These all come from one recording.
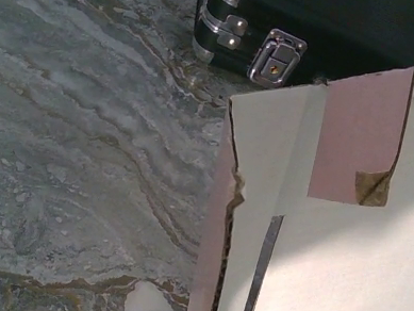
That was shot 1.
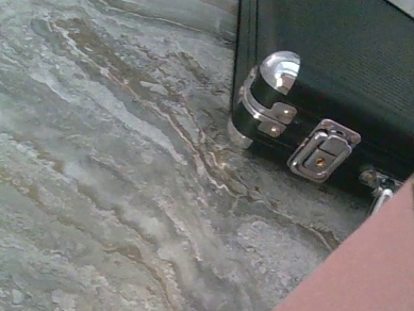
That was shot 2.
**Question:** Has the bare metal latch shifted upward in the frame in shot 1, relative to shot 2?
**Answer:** yes

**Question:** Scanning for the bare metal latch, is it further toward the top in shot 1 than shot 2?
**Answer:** yes

